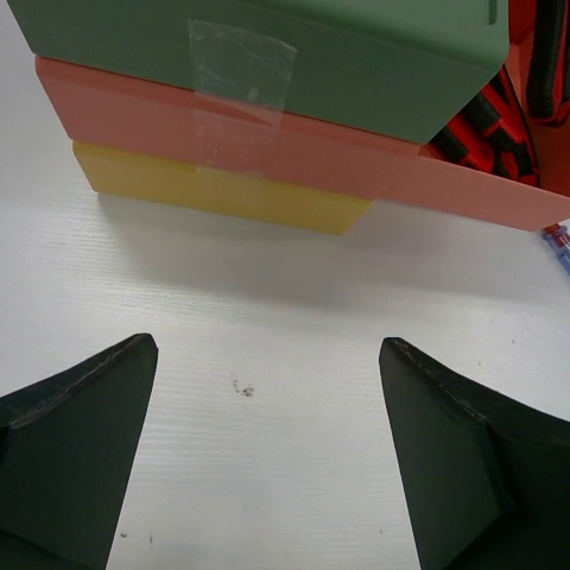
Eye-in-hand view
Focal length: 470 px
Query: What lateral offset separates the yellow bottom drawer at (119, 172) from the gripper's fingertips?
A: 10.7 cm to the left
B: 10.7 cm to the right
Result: A: 10.7 cm to the left
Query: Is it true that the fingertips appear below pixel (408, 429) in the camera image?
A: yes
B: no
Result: B: no
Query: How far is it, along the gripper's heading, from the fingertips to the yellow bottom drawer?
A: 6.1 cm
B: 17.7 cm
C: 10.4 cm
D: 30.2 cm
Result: B: 17.7 cm
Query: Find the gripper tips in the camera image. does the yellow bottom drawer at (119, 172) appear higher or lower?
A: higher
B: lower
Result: A: higher
